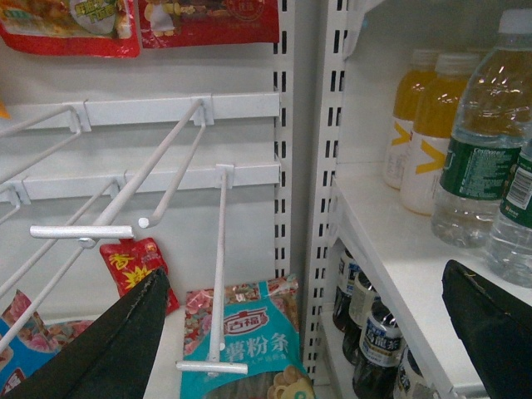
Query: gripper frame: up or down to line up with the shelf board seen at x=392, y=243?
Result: down
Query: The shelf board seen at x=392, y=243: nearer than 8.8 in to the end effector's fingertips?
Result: no
